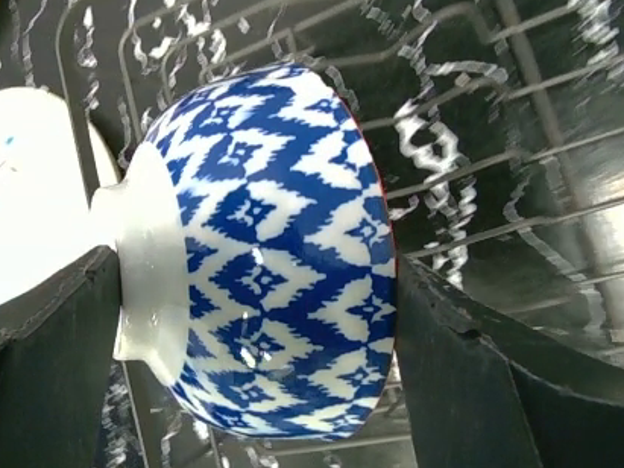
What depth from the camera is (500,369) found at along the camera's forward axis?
0.252 ft

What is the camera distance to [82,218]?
402 millimetres

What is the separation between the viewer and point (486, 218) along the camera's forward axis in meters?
0.309

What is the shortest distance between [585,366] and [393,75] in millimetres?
263

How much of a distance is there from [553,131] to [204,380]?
267 mm

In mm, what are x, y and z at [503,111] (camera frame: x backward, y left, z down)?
(-304, -97, -62)

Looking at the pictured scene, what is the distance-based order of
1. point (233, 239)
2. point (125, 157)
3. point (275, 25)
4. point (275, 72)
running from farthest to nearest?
point (125, 157)
point (275, 25)
point (275, 72)
point (233, 239)

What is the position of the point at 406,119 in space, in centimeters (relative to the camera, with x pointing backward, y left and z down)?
(-32.2, -5.1, -6.2)

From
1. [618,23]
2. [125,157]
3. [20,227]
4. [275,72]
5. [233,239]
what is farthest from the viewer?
[20,227]

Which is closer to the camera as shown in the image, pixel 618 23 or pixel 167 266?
pixel 167 266

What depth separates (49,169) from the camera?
0.410m

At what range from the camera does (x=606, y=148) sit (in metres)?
0.288

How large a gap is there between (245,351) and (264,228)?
29mm

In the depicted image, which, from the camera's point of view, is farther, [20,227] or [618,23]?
[20,227]

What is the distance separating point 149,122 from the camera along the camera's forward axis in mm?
385

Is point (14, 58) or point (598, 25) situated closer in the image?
point (598, 25)

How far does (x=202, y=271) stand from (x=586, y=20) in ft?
0.812

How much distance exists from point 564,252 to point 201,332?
24.6 centimetres

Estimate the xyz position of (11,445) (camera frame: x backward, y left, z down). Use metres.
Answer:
(-0.032, 0.016, 0.011)

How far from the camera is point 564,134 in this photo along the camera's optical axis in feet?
0.964

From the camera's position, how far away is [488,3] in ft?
0.997

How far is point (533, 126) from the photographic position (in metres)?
0.299

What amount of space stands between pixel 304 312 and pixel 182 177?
0.052 metres
